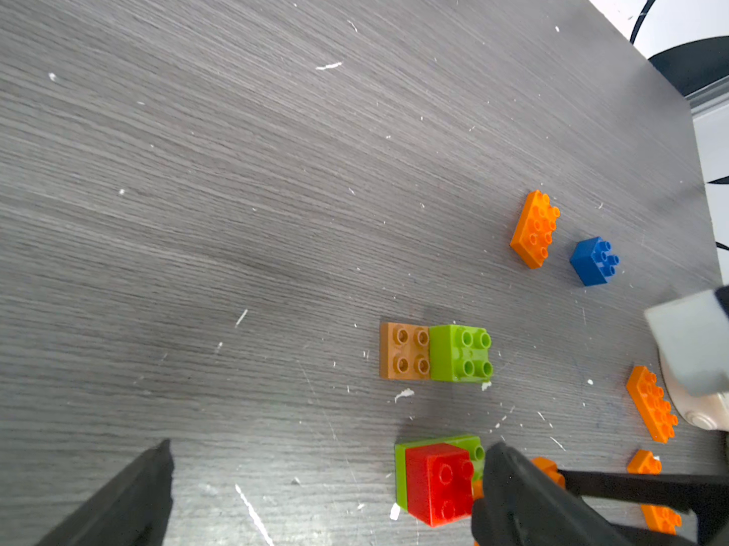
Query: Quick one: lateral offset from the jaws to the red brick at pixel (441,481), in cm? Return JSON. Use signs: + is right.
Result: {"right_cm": 6}
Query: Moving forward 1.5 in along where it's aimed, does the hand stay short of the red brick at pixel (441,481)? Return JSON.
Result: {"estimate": true}
